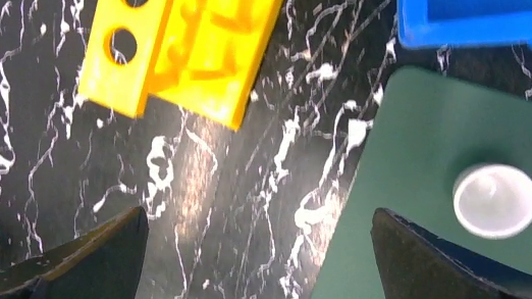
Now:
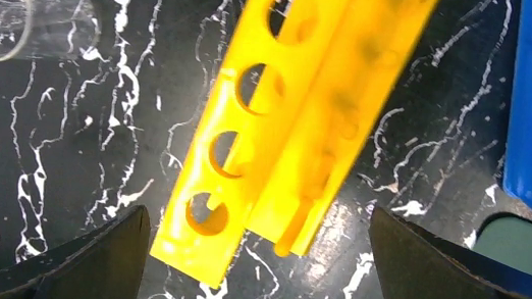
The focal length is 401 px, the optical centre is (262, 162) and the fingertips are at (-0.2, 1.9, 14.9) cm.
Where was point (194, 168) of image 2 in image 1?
[104, 7]
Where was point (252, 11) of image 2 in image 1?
out of view
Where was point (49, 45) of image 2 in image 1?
out of view
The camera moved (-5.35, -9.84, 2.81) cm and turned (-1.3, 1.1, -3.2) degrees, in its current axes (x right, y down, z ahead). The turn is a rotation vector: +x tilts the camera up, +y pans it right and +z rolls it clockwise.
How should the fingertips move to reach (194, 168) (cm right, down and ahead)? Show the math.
In image 1: (104, 7)
Lens distortion: small
With the camera's turn undone = (104, 7) rotated by (1.3, -1.1, 3.2) degrees = (103, -14)
Parallax in y = -14 − 168 = -182 px
Pixels from centre = -14 − 162 = -176 px
Depth = (focal length × move down − pixels from centre × move ahead) / parallax = (401 × (-9.84) − (-176) × 2.81) / (-182) = (-3945.84 − (-494.56)) / (-182) = -3451.28 / (-182) = 19.0 cm
Right of the camera = (x − centre x) × depth / focal length = (194 − 262) × 19.0 / 401 = -3.2 cm
Down from the camera = (y − centre y) × depth / focal length = (168 − 162) × 19.0 / 401 = 0.3 cm
From the fingertips = (right, down, depth) − fingertips = (-3.2, 0.3, 19.0) − (-0.2, 1.9, 14.9) = (-3.0, -1.6, 4.1) cm
Between the fingers? no
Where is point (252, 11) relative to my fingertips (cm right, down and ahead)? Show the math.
In image 1: out of view, so can't triangulate
Depth by eye ≈ 16.4 cm
Right of the camera = (x − centre x) × depth / focal length = (252 − 262) × 16.4 / 401 = -0.4 cm
Down from the camera = (y − centre y) × depth / focal length = (11 − 162) × 16.4 / 401 = -6.2 cm
From the fingertips = (right, down, depth) − fingertips = (-0.4, -6.2, 16.4) − (-0.2, 1.9, 14.9) = (-0.2, -8.1, 1.5) cm
Between the fingers? no
